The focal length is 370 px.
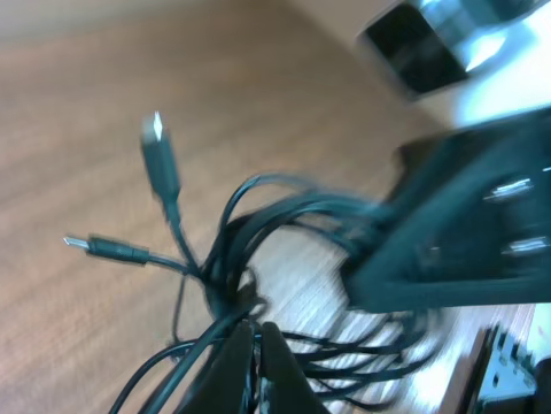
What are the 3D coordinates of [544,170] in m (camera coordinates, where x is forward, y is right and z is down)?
(0.130, 0.093, -0.012)

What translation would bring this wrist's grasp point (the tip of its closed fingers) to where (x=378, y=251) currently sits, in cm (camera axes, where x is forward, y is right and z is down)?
(3.4, 4.0, -1.9)

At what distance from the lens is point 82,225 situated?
396 millimetres

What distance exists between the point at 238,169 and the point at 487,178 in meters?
0.419

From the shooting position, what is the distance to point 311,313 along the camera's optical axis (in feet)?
1.446

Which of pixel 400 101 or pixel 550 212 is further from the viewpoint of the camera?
pixel 400 101

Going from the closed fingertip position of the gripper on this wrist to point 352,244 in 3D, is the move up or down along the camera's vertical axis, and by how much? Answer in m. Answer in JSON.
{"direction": "up", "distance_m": 0.021}

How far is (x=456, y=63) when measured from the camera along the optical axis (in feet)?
0.467

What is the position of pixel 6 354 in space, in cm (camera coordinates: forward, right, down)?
(30.7, -23.1, 12.7)

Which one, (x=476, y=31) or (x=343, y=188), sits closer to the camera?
(x=476, y=31)

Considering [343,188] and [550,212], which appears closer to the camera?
[550,212]

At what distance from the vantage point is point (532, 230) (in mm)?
131

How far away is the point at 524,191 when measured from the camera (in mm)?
129

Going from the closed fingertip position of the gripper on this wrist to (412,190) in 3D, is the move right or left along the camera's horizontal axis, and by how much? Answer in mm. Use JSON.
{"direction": "right", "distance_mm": 55}

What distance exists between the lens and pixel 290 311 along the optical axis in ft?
1.418

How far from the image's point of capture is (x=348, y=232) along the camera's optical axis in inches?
5.43

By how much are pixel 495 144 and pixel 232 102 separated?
52.2 centimetres

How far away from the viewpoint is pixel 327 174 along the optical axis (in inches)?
23.29

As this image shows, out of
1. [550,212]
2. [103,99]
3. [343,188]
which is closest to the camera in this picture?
[550,212]

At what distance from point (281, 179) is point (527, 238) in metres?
0.425

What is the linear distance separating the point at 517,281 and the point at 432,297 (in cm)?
3.0

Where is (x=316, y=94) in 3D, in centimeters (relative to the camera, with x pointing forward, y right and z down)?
(70.9, 7.7, -21.2)

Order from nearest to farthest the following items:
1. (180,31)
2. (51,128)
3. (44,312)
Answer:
1. (44,312)
2. (51,128)
3. (180,31)

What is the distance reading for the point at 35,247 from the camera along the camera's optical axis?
0.364 metres

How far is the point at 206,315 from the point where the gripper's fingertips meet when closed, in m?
0.315

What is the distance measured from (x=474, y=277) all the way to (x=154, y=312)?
1.046 feet

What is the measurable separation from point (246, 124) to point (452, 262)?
0.488 metres
